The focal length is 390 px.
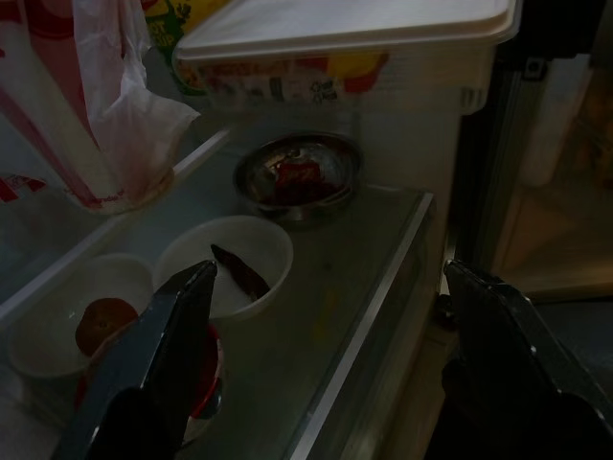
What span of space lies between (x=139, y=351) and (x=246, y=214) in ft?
1.558

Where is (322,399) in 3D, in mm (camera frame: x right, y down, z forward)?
(12, 160, 359)

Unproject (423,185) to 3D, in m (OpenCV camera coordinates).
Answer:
(0.162, -0.058, 0.552)

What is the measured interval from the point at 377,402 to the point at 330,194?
0.297 meters

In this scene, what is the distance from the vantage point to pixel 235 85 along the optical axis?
289 mm

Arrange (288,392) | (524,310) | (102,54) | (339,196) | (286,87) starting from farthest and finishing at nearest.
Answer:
(339,196) > (288,392) > (286,87) > (102,54) > (524,310)

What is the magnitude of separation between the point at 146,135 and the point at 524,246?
1.838 ft

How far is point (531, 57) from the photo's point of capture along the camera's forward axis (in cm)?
24.9

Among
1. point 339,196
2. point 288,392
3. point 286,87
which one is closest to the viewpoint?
point 286,87

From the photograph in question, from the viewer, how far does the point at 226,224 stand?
507 millimetres

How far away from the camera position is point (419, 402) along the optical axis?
0.657 m

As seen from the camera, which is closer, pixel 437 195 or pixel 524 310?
pixel 524 310

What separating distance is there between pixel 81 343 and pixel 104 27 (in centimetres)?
35.0

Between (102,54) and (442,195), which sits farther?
(442,195)

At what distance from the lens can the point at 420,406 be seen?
652 millimetres

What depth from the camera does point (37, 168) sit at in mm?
244

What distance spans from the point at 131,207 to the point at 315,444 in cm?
24.8

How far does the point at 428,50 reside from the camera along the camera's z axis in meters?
0.217

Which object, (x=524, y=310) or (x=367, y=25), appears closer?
(x=524, y=310)

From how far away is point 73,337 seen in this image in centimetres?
43.5

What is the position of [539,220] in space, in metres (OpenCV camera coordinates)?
(0.319, -0.007, 0.535)

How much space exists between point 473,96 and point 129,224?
9.33 inches

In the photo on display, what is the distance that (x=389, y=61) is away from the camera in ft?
0.757
